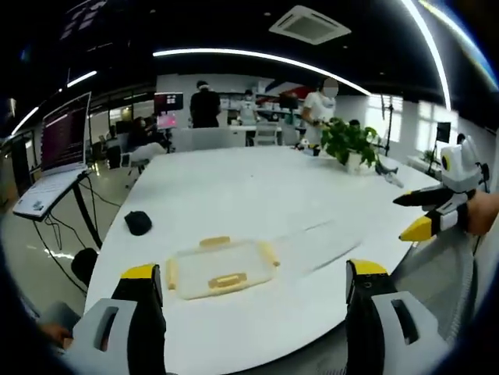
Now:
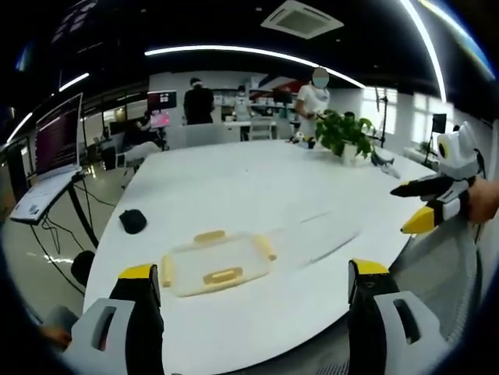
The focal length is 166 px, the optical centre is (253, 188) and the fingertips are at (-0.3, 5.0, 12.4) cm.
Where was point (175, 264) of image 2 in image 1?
[180, 267]
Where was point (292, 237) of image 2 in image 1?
[296, 245]
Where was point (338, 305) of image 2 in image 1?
[338, 312]
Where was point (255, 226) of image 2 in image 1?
[259, 233]
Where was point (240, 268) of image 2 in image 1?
[244, 273]
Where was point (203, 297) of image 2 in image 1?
[208, 300]
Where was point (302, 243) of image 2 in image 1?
[306, 250]
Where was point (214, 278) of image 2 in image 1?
[219, 282]
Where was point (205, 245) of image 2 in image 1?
[210, 250]
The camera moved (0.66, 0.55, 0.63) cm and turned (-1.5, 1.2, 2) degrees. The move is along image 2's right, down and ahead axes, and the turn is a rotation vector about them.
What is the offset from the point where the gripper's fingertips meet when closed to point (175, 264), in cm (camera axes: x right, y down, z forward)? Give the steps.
Same point in image 1: (180, 267)
Lens distortion: too large to triangulate
Depth by eye: about 25.4 cm
Right of the camera: about -14.1 cm
Down from the camera: about 13.7 cm
From the fingertips = (right, down, depth) - fingertips = (-14.1, 13.7, 25.4) - (-0.3, 5.0, 12.4) = (-13.8, 8.7, 13.0) cm
Between the fingers? no
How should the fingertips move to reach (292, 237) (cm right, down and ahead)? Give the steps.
Same point in image 1: (296, 245)
Lens distortion: small
Corrected for the turn = (296, 245) rotated by (1.5, -1.2, -2) degrees = (294, 238)
Parallax in x = 294 - 292 = 2 px, too small to triangulate
Depth by eye: about 32.9 cm
Right of the camera: about 8.2 cm
Down from the camera: about 10.3 cm
From the fingertips = (right, down, depth) - fingertips = (8.2, 10.3, 32.9) - (-0.3, 5.0, 12.4) = (8.5, 5.3, 20.5) cm
Between the fingers? no
